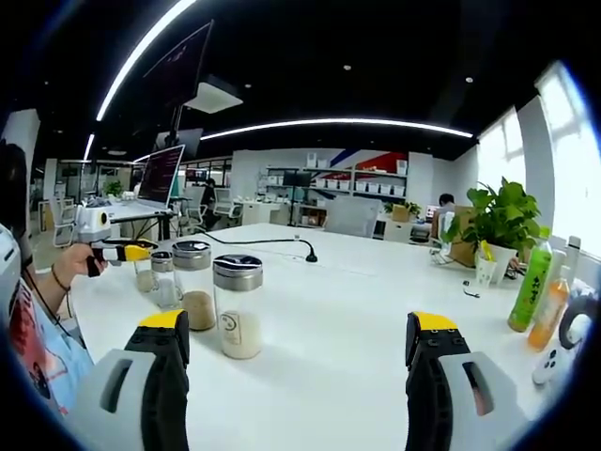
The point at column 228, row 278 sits 17.7 centimetres from the camera.
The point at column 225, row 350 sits 19.0 centimetres from the camera.
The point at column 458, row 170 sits 360.3 centimetres from the camera.
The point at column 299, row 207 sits 513.8 centimetres from the camera.
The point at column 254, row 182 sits 534.6 centimetres from the camera.
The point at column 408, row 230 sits 260.3 centimetres from the camera.
